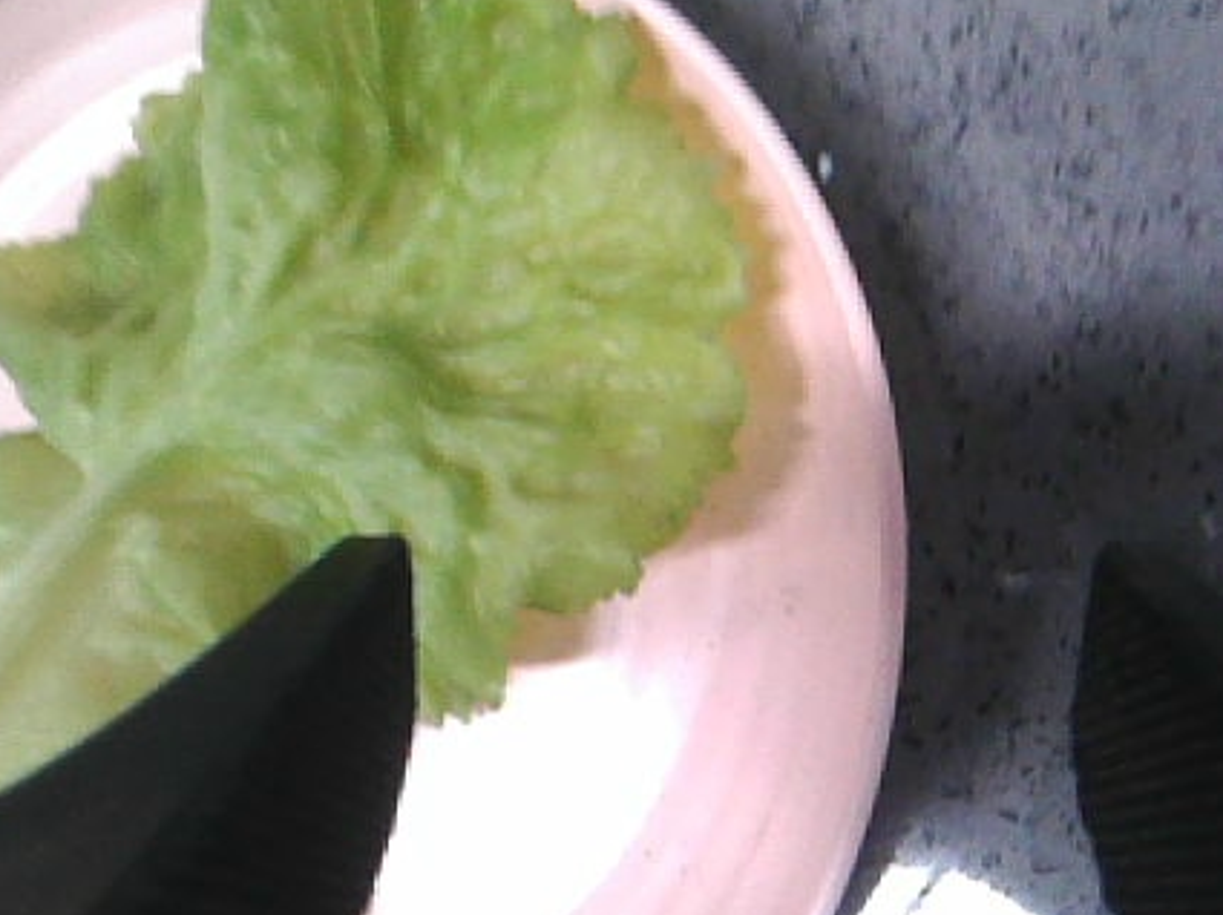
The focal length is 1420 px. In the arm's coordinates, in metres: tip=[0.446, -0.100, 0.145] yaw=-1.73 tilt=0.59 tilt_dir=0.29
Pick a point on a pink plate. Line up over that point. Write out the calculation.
Pink plate: pixel (625, 850)
Spot straight below the gripper: (882, 607)
Offset right in the image ≈ -0.038 m
Offset up in the image ≈ -0.033 m
Image right, in the arm's axes = (cos(yaw), sin(yaw)) = (cos(-1.73), sin(-1.73)) = (-0.159, -0.987)
Image up, in the arm's axes = (-sin(yaw), cos(yaw)) = (0.987, -0.159)
Move = offset right × image right + offset up × image up = -0.038 × (-0.159, -0.987) + (-0.033) × (0.987, -0.159) = (-0.027, 0.043) m
Target = tip + move = (0.446, -0.100) + (-0.027, 0.043) = (0.419, -0.057) m
Length of the move = √((-0.027)² + 0.043²) = 0.051 m
Lined up before the move (within 0.02 m)? 0.051 ≥ 0.02, so no
